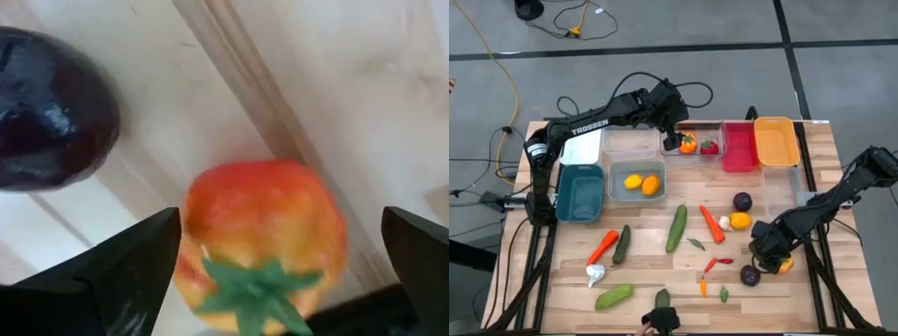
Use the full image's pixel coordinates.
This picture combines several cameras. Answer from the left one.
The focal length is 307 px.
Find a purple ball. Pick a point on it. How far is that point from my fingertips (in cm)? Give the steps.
Where the fingertips would meet: pixel (282, 220), depth ≈ 10.9 cm
Purple ball: pixel (30, 107), depth ≈ 9.8 cm
Ahead = object depth - fingertip depth = 9.8 - 10.9 = -1.1 cm
Right of the fingertips ≈ -8.3 cm
Down from the fingertips ≈ -3.8 cm
Total distance = sqrt(ahead^2 + right^2 + down^2) = sqrt((-1.1)^2 + (-8.3)^2 + (-3.8)^2) = 9.2 cm
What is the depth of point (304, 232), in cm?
10.9
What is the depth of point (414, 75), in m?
0.131
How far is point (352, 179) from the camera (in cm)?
15.7
